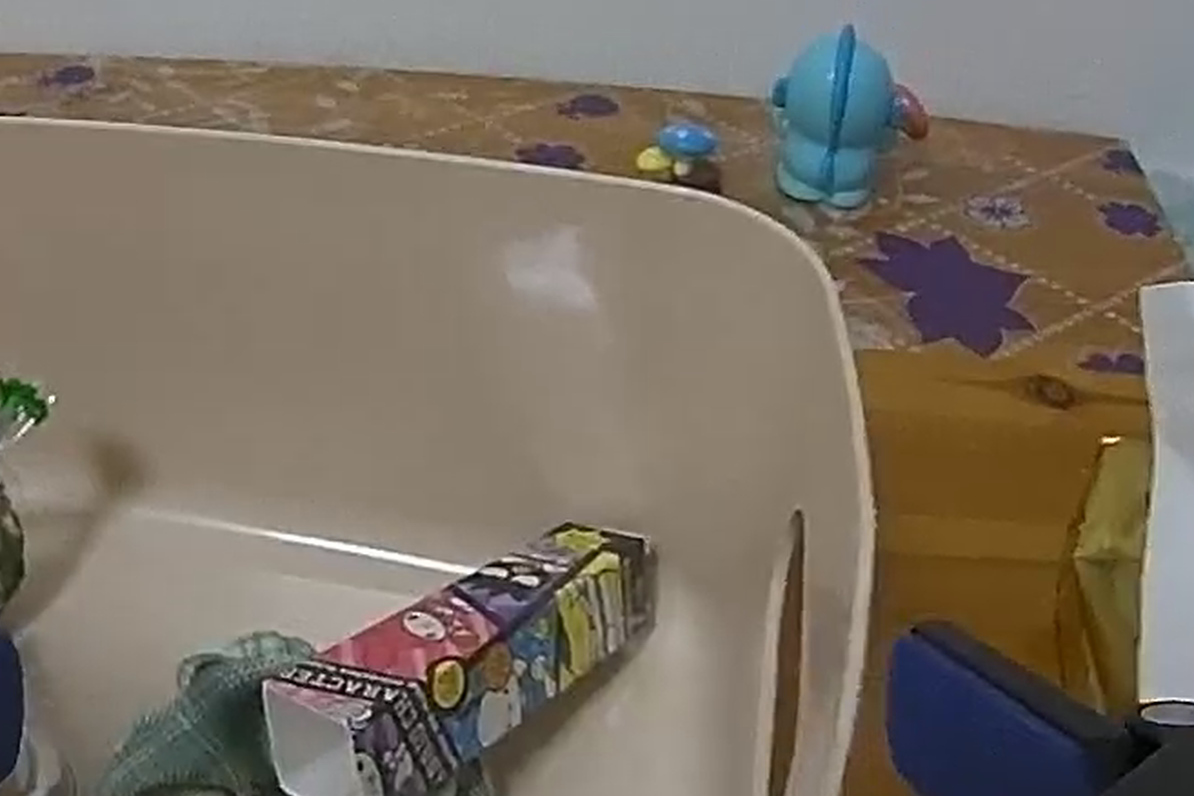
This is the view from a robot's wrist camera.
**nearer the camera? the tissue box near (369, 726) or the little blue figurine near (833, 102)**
The tissue box.

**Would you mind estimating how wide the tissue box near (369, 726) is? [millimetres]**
35 mm.

